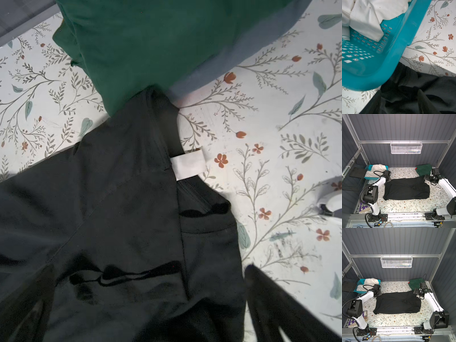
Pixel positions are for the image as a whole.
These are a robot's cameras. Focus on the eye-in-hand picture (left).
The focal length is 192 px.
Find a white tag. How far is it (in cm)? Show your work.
Pixel: (189, 164)
Edge pixels: (173, 170), (204, 160)
Apparent size = √((204 - 173)² + (170 - 160)²) = 33 px
Physical size ≈ 4.4 cm
Distance = focal length × physical size / apparent size = 192 × 4.4 / 33 = 25.6 cm
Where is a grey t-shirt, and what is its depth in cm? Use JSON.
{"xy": [226, 68], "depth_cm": 23.1}
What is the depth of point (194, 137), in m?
0.263
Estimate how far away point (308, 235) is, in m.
0.222
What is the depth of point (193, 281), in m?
0.248
